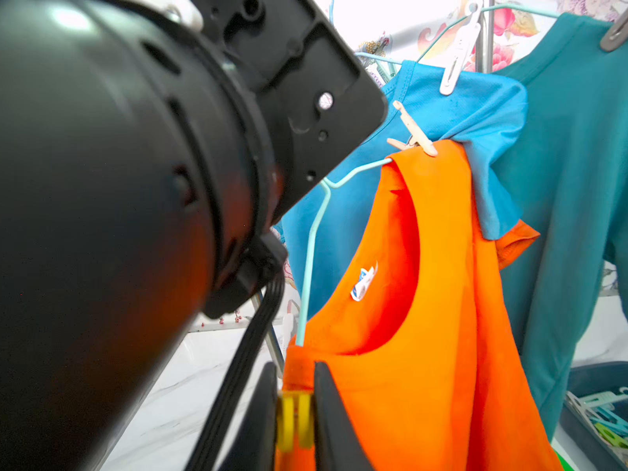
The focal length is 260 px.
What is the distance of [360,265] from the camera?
0.702 ft

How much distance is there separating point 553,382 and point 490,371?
0.695 feet

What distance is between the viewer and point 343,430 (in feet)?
0.22

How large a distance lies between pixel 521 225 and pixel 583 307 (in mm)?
113

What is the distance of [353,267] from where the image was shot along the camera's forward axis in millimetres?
211

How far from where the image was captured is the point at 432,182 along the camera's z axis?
0.785ft

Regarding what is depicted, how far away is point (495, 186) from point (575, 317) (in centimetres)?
17.8

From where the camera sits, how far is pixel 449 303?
192 mm

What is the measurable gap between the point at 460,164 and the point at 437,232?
0.295 ft

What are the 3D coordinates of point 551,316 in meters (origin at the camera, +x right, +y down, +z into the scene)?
(0.270, 0.086, 0.327)

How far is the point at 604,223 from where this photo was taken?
0.874 ft

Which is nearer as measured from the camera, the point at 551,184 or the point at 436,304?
the point at 436,304

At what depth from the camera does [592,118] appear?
0.25 meters

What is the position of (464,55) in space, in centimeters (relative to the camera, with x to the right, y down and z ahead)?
(13.9, -15.7, 25.3)

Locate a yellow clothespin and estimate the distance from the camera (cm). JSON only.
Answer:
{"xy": [294, 420], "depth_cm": 8.6}

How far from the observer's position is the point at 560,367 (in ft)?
1.13

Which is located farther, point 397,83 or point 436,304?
point 397,83

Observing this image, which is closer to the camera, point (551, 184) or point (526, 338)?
point (551, 184)
